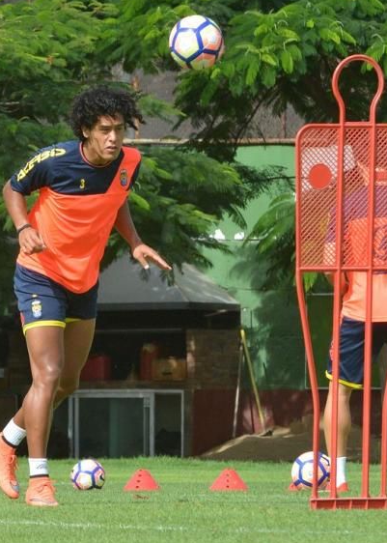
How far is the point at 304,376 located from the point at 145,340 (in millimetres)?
2733

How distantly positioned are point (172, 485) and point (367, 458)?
25.9 feet

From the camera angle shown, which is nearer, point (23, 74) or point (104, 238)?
point (104, 238)

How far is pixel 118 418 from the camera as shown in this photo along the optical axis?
5510 centimetres

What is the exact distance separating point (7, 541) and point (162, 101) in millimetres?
29058

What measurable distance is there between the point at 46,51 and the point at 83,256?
956 inches

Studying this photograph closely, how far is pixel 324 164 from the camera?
1493 cm

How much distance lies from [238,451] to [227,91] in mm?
9383

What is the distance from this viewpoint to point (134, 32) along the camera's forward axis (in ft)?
138

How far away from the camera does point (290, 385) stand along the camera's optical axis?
56.2 m

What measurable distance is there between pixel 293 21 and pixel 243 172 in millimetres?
7232

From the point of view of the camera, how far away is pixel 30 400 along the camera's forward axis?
16.7m

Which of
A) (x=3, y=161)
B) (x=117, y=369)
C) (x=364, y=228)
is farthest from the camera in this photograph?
(x=117, y=369)

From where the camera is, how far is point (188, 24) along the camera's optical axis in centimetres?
3403

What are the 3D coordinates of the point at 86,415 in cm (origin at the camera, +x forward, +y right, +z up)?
(5504, -173, -232)

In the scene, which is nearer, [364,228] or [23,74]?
[364,228]

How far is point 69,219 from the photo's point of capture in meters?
16.9

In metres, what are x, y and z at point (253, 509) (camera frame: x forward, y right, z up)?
(15.27, 0.27, -1.06)

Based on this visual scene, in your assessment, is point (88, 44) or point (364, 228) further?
point (88, 44)

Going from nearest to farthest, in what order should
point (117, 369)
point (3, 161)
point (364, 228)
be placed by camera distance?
1. point (364, 228)
2. point (3, 161)
3. point (117, 369)

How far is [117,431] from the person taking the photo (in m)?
54.9

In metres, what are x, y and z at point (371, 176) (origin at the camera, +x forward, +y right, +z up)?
(14.64, 0.76, 0.41)

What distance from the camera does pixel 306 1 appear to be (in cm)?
4190
